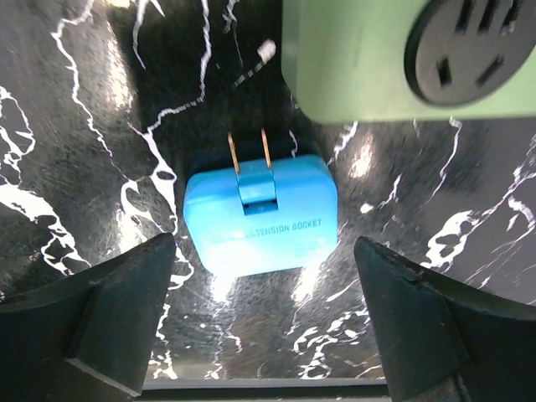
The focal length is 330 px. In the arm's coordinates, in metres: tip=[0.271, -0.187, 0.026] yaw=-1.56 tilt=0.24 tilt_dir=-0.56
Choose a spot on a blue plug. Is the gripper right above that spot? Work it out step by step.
Blue plug: pixel (260, 213)
Spot straight below the gripper: (265, 246)
Error right in the image ≈ -0.002 m
Error up in the image ≈ 0.019 m
Image right, in the arm's axes = (cos(yaw), sin(yaw)) = (cos(-1.56), sin(-1.56)) = (0.011, -1.000)
Image up, in the arm's axes = (-sin(yaw), cos(yaw)) = (1.000, 0.011)
Move = error right × image right + error up × image up = -0.002 × (0.011, -1.000) + 0.019 × (1.000, 0.011) = (0.019, 0.002) m
New position = tip + move = (0.271, -0.187) + (0.019, 0.002) = (0.290, -0.185) m
Length of the move = √(0.019² + 0.002²) = 0.019 m
Lined up (within 0.02 m)? 0.019 < 0.02, so yes
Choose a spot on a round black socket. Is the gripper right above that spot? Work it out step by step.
Round black socket: pixel (469, 42)
Spot straight below the gripper: (265, 246)
Error right in the image ≈ 0.053 m
Error up in the image ≈ 0.088 m
Image right, in the arm's axes = (cos(yaw), sin(yaw)) = (cos(-1.56), sin(-1.56)) = (0.011, -1.000)
Image up, in the arm's axes = (-sin(yaw), cos(yaw)) = (1.000, 0.011)
Move = error right × image right + error up × image up = 0.053 × (0.011, -1.000) + 0.088 × (1.000, 0.011) = (0.089, -0.052) m
New position = tip + move = (0.271, -0.187) + (0.089, -0.052) = (0.360, -0.239) m
Length of the move = √(0.089² + (-0.052)²) = 0.103 m
Lined up (within 0.02 m)? 0.103 ≥ 0.02, so no
